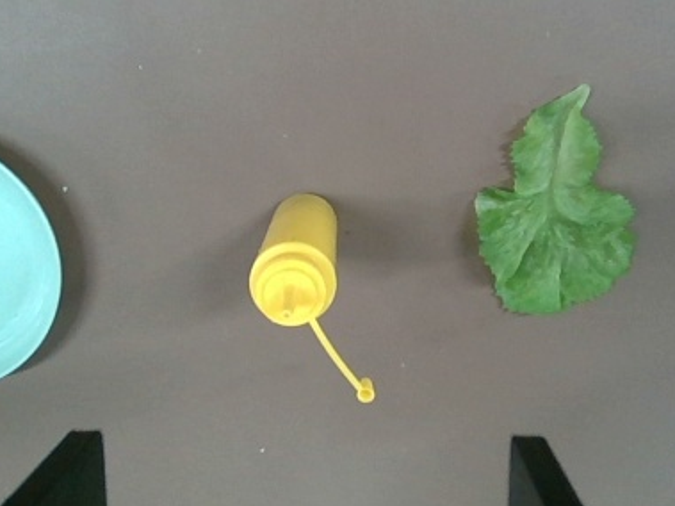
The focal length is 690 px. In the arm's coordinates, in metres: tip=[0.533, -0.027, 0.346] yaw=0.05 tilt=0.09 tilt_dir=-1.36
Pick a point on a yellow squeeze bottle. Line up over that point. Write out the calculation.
Yellow squeeze bottle: pixel (292, 282)
Going straight down, the gripper lands at: (332, 186)
Gap right in the image ≈ -0.019 m
Gap up in the image ≈ -0.023 m
Image right, in the arm's axes = (cos(yaw), sin(yaw)) = (cos(0.05), sin(0.05)) = (0.999, 0.050)
Image up, in the arm's axes = (-sin(yaw), cos(yaw)) = (-0.050, 0.999)
Move = gap right × image right + gap up × image up = -0.019 × (0.999, 0.050) + (-0.023) × (-0.050, 0.999) = (-0.018, -0.024) m
New position = tip + move = (0.533, -0.027) + (-0.018, -0.024) = (0.515, -0.051) m
Length of the move = √((-0.018)² + (-0.024)²) = 0.030 m
Lined up before the move (within 0.02 m)? 0.030 ≥ 0.02, so no
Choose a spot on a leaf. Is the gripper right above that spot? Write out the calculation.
Leaf: pixel (558, 243)
Going straight down, the gripper lands at: (332, 186)
Gap right in the image ≈ 0.166 m
Gap up in the image ≈ -0.043 m
Image right, in the arm's axes = (cos(yaw), sin(yaw)) = (cos(0.05), sin(0.05)) = (0.999, 0.050)
Image up, in the arm's axes = (-sin(yaw), cos(yaw)) = (-0.050, 0.999)
Move = gap right × image right + gap up × image up = 0.166 × (0.999, 0.050) + (-0.043) × (-0.050, 0.999) = (0.168, -0.035) m
New position = tip + move = (0.533, -0.027) + (0.168, -0.035) = (0.701, -0.062) m
Length of the move = √(0.168² + (-0.035)²) = 0.172 m
Lined up (within 0.02 m)? 0.172 ≥ 0.02, so no
